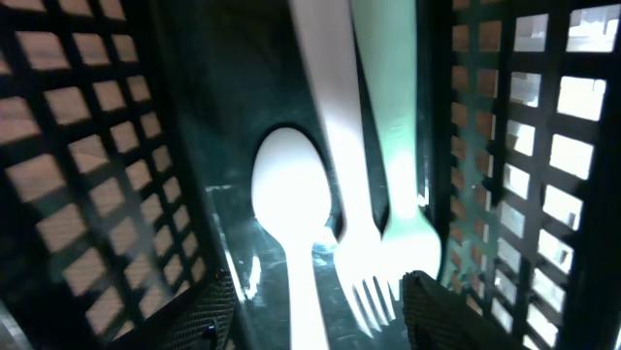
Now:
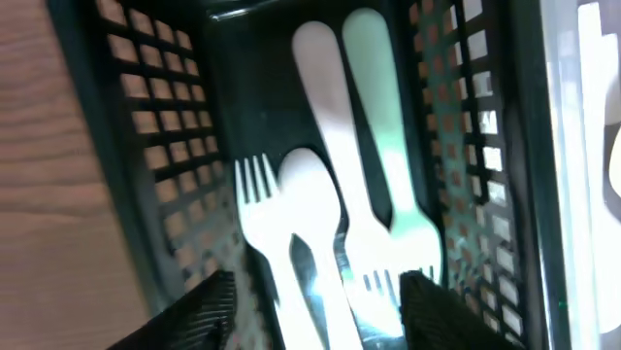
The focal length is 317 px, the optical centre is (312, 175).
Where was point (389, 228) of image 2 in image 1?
[383, 231]
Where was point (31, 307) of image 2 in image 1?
out of view
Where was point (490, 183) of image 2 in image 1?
[541, 232]
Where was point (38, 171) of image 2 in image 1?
out of view
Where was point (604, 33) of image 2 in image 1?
out of view
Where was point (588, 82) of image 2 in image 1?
out of view
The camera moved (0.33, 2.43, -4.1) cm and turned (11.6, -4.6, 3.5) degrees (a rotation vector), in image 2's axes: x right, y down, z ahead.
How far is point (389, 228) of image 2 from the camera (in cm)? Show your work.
Match in image 1: (383, 231)
Lens distortion: small
Corrected for the turn = (383, 231) rotated by (-11.6, 4.6, -3.5) degrees = (421, 297)
Parallax in y = 297 - 228 = 69 px
Pixels from centre = 297 - 175 = 122 px
Depth = (focal length × move down - pixels from centre × move ahead) / parallax = (317 × 2.43 - 122 × (-4.1)) / 69 = (770.31 - (-500.2)) / 69 = 1270.51 / 69 = 18.4 cm
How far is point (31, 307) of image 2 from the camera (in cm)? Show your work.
Match in image 1: out of view, so can't triangulate
Depth ≈ 20.2 cm
